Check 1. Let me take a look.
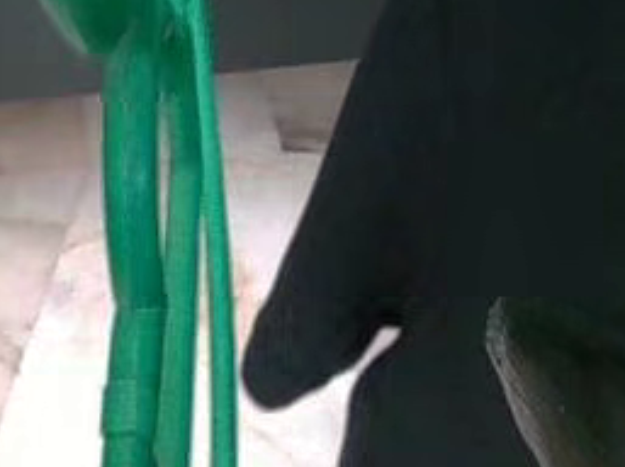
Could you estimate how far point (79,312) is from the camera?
About 105.0cm from the camera.

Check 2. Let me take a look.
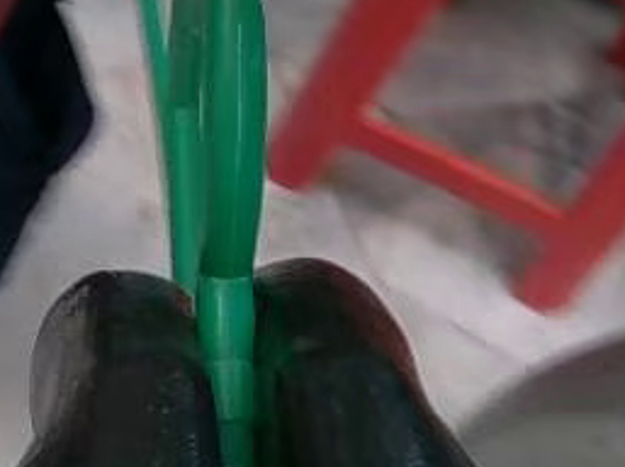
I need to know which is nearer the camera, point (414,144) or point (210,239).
Point (210,239), it seems.

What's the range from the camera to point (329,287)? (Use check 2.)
8.7cm.

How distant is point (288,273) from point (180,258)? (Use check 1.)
37.1cm

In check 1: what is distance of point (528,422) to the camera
Its depth is about 9.9cm.

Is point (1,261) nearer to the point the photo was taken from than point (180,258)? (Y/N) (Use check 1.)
N

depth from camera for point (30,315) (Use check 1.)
Roughly 104.4cm.

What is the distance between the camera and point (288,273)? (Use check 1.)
Looks like 49.4cm.

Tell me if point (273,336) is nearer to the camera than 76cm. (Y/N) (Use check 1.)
Y

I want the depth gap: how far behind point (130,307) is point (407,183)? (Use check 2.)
Around 95.7cm deeper.

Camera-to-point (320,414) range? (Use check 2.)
I'd estimate 6.9cm.

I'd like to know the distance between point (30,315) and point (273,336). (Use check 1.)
Roughly 60.3cm.

